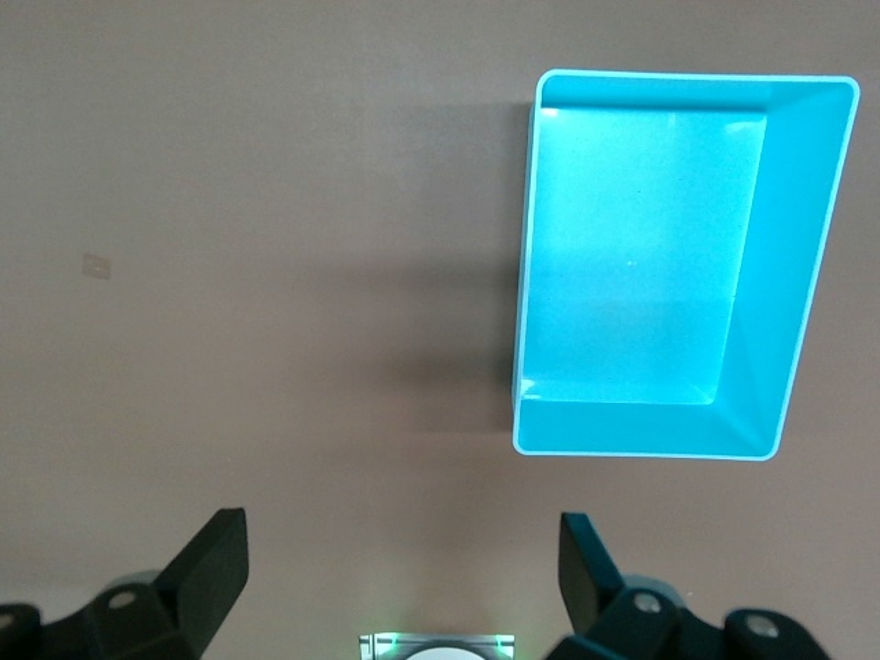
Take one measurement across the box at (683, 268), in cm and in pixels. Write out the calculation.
True size ≈ 32.0 cm
Edge pixels: (671, 457), (696, 75)
Apparent size = √((696 - 671)² + (457 - 75)²) = 383 px
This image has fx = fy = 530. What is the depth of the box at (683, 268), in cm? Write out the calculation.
Depth = focal length × true size / apparent size = 530 × 32.0 / 383 = 44.3 cm
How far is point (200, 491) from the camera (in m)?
0.612
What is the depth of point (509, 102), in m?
0.492
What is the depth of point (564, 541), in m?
0.140
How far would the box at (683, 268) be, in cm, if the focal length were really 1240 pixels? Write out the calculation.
Depth = focal length × true size / apparent size = 1240 × 32.0 / 383 = 103.6 cm
